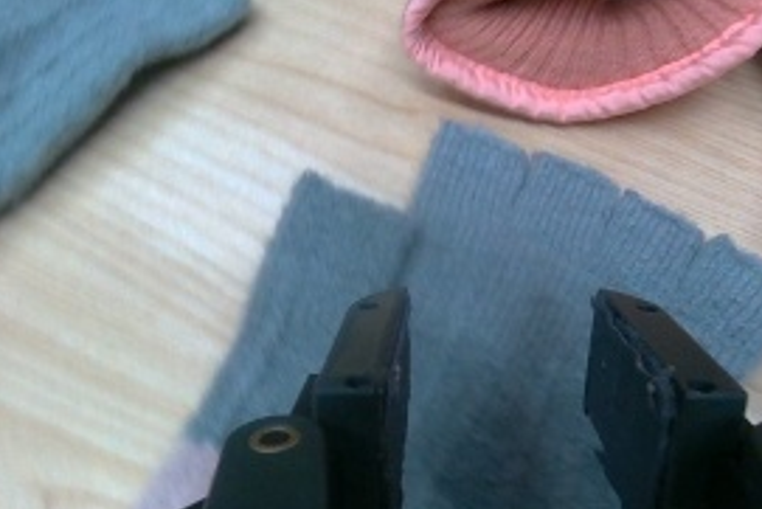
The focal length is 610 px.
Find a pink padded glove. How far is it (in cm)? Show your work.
Location: (566, 49)
Edges: (409, 49), (757, 49)
Apparent span = 757 - 409 = 348 px
Real span ≈ 8.9 cm
Distance from the camera = focal length × real span / apparent span = 610 × 8.9 / 348 = 15.6 cm
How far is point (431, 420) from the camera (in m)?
0.11
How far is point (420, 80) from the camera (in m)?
0.18
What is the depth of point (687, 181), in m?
0.17
